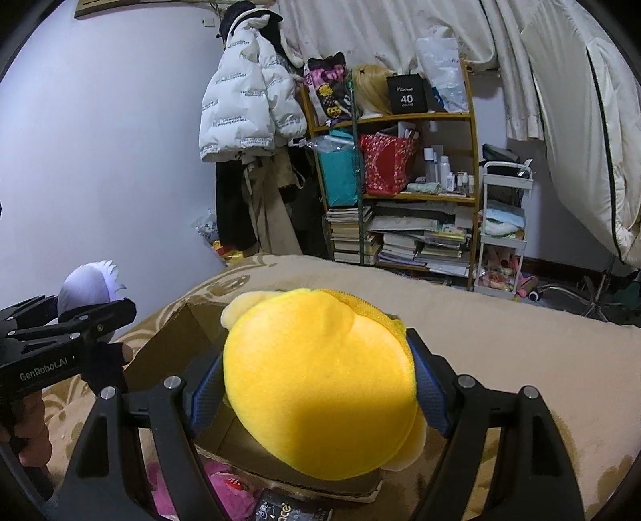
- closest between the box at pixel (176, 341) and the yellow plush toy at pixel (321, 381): The yellow plush toy.
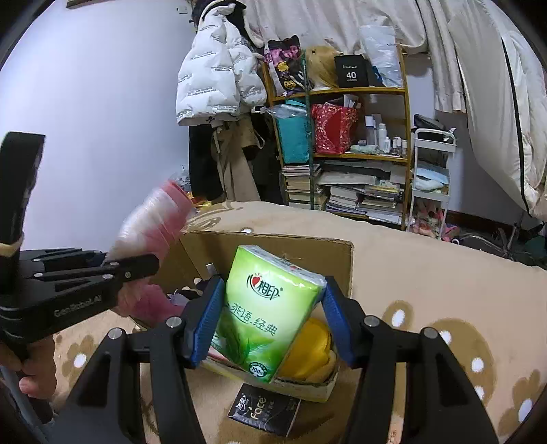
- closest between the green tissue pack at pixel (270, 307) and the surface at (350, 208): The green tissue pack at pixel (270, 307).
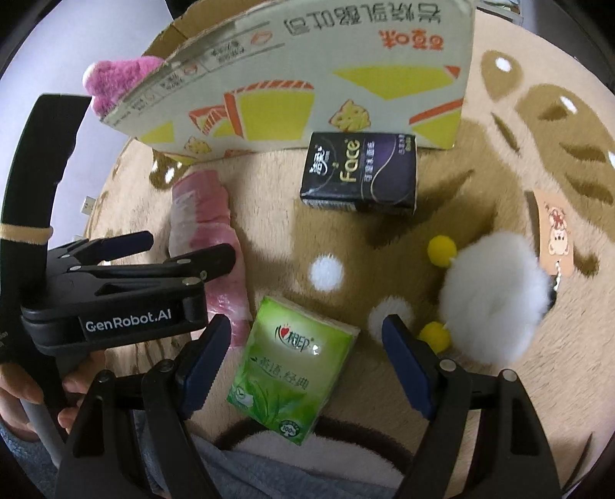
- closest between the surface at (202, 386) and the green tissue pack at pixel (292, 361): The surface at (202, 386).
